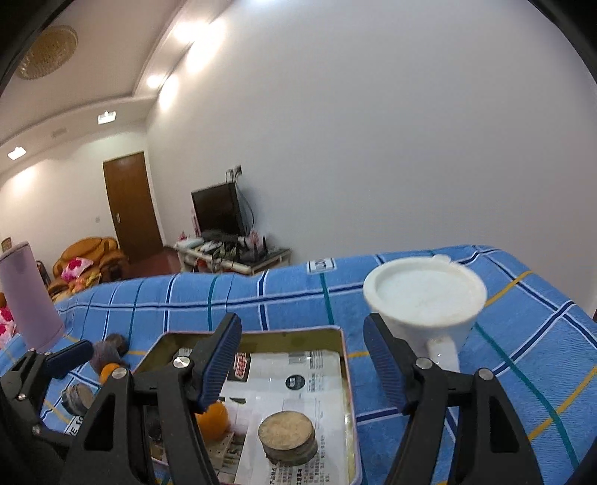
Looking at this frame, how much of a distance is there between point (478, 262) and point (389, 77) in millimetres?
1020

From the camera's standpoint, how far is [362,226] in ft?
3.944

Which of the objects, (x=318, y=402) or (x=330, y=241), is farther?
(x=330, y=241)

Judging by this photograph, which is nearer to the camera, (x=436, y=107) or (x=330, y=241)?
(x=436, y=107)

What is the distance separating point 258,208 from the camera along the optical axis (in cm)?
170.8

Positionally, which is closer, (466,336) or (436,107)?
(466,336)

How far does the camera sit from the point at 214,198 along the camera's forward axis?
1.824 meters

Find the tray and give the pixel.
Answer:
[341, 347]

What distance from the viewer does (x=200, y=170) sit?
7.001 ft

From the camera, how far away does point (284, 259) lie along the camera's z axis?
1614 millimetres

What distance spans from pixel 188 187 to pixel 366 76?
7.615 ft

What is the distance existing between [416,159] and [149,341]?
1.117m

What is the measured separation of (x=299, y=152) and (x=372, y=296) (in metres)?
1.311

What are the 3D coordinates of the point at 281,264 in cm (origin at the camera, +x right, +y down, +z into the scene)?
(-13.1, 5.1, 159.9)

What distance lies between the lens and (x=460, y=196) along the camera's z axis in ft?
2.622

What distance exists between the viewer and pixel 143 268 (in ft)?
10.558

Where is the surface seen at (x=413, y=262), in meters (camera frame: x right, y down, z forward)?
(0.103, 0.005, 0.192)

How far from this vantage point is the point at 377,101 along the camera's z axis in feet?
2.851
